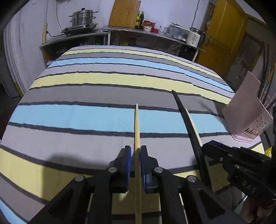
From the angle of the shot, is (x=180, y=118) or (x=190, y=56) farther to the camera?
(x=190, y=56)

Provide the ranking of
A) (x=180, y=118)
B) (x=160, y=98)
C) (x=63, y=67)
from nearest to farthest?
(x=180, y=118), (x=160, y=98), (x=63, y=67)

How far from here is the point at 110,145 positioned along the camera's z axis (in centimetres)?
12.6

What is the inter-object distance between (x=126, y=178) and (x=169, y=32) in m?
1.623

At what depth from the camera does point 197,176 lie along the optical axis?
113 millimetres

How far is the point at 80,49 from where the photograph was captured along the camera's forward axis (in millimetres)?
342

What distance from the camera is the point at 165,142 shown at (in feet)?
0.464

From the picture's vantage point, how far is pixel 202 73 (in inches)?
14.67

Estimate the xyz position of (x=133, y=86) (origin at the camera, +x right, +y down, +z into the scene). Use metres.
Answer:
(-0.009, -0.050, 0.209)

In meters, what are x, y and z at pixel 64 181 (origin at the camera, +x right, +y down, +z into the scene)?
(-0.085, 0.077, 0.083)

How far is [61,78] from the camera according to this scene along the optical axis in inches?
7.76

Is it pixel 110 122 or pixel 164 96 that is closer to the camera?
pixel 110 122

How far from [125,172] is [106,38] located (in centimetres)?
109.2

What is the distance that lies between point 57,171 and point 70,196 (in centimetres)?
7.3

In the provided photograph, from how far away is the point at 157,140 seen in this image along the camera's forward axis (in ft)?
0.465

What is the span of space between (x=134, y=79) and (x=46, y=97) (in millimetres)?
190

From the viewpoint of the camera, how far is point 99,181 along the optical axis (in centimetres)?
6.0

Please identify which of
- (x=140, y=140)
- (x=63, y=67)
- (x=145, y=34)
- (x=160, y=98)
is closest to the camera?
(x=140, y=140)

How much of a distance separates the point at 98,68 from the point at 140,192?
0.264m

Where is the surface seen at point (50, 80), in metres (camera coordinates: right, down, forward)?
(-0.209, -0.083, 0.189)

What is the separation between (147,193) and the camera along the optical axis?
0.063m

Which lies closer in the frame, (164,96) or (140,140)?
(140,140)

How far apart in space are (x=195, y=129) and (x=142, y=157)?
114 mm
